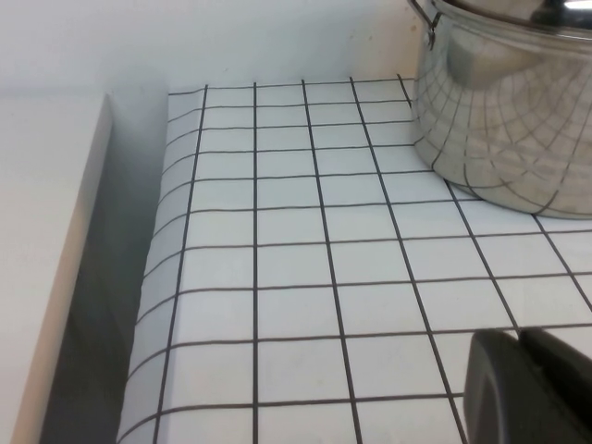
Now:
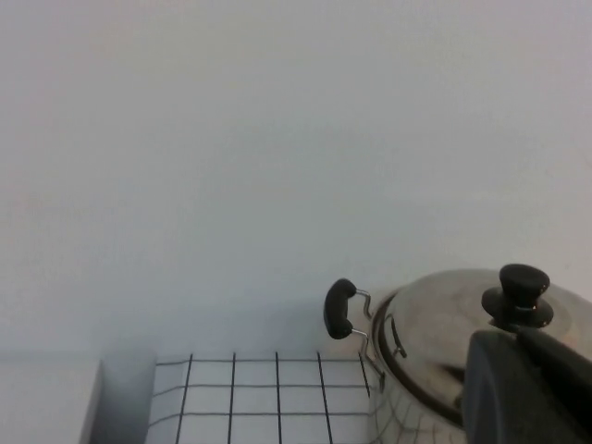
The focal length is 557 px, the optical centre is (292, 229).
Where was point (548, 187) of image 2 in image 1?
out of view
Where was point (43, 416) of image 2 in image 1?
[48, 140]
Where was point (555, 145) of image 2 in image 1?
out of view
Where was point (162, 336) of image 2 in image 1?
[170, 60]
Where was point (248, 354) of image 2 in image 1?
[270, 81]
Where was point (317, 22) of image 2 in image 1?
out of view
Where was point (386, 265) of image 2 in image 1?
out of view
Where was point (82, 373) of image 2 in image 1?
[87, 106]
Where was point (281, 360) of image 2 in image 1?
[308, 84]
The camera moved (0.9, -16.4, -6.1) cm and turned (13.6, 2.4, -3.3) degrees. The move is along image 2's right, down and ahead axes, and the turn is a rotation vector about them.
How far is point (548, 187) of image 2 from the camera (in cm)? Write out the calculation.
Match in image 1: out of view, so can't triangulate
Depth by eye ≈ 59.1 cm
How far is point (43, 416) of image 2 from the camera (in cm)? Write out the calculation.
Match in image 1: (48, 140)
Lens distortion: small
Corrected for the turn = (48, 140) rotated by (-13.6, -2.4, 3.3) degrees = (25, 258)
Parallax in y = 258 − 416 = -158 px
Pixels from centre = 258 − 229 = 29 px
Depth = (focal length × move down − pixels from centre × move ahead) / parallax = (557 × (-16.4) − 29 × (-6.1)) / (-158) = (-9134.8 − (-176.9)) / (-158) = -8957.9 / (-158) = 56.7 cm
